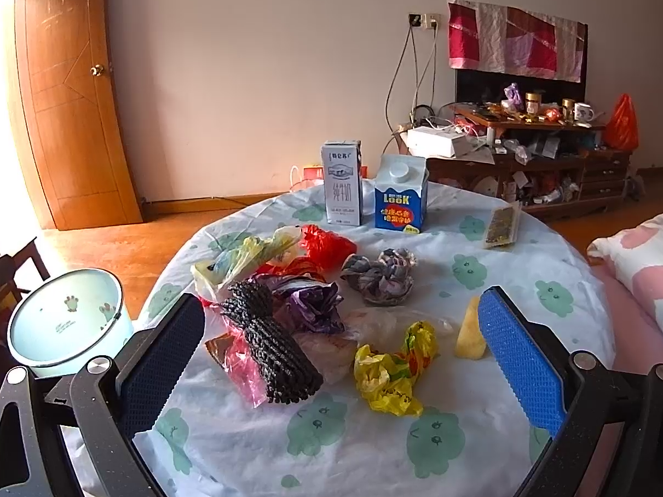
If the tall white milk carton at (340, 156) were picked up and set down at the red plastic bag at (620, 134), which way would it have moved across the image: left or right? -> right
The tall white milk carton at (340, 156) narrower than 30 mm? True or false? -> false
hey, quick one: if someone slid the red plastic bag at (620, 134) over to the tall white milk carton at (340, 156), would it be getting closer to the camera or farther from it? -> closer
